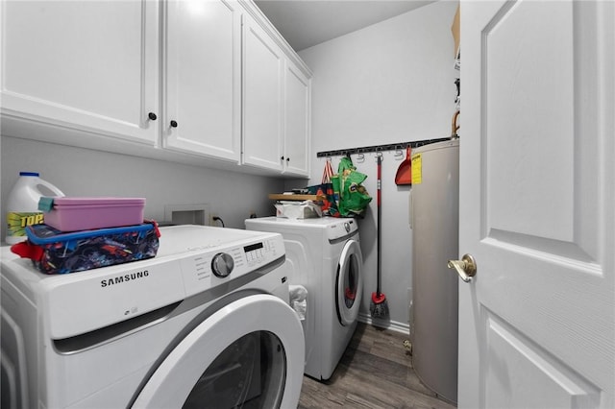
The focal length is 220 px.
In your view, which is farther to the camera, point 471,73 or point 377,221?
point 377,221

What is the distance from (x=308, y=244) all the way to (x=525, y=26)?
1.19 meters

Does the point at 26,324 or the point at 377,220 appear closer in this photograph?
the point at 26,324

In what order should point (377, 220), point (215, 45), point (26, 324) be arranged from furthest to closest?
point (377, 220)
point (215, 45)
point (26, 324)

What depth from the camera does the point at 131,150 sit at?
1.04 meters

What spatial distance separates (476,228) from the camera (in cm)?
65

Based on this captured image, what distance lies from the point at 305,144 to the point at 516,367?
2.04 m

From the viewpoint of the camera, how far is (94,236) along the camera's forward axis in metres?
0.46

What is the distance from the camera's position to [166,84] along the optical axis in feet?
3.16

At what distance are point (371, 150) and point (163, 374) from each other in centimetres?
202

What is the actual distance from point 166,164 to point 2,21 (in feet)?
2.58

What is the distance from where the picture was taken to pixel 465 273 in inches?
26.3

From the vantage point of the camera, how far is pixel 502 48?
1.81ft

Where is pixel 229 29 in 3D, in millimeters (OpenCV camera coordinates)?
(-457, -1023, 1262)

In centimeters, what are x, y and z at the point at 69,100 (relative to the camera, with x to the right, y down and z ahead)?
(-78, -34, 71)

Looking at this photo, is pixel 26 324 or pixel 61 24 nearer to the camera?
pixel 26 324

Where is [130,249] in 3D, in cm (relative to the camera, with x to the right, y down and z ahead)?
(-42, 10, 51)

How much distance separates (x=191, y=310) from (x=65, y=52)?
91cm

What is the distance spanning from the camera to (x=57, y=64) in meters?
0.68

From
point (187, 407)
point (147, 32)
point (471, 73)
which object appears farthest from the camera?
point (147, 32)

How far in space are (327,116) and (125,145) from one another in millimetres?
1765

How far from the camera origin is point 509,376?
0.52 meters

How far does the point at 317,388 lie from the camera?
1312 mm
